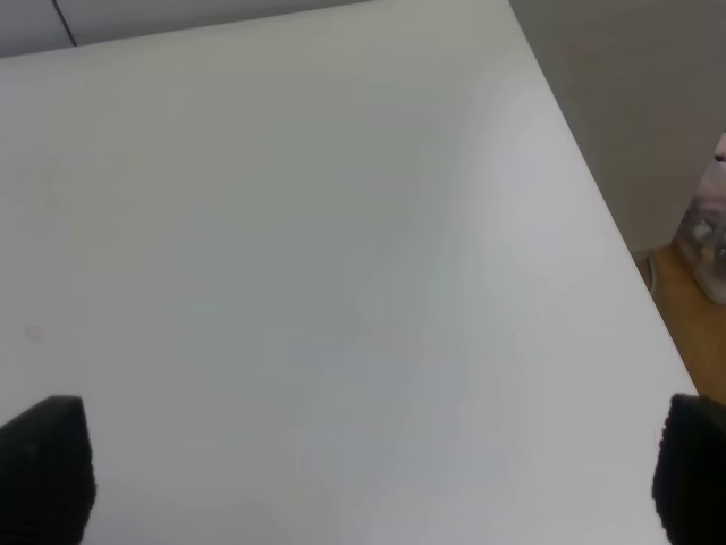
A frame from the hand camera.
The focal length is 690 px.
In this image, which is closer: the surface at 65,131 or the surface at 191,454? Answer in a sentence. Pretty sure it's the surface at 191,454.
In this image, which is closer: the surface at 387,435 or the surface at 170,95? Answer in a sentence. Pretty sure it's the surface at 387,435.
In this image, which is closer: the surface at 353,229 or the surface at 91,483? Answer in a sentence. Pretty sure it's the surface at 91,483.
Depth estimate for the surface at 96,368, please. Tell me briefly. About 16.2 inches.
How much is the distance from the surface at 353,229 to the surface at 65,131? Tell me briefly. Close to 10.1 inches.
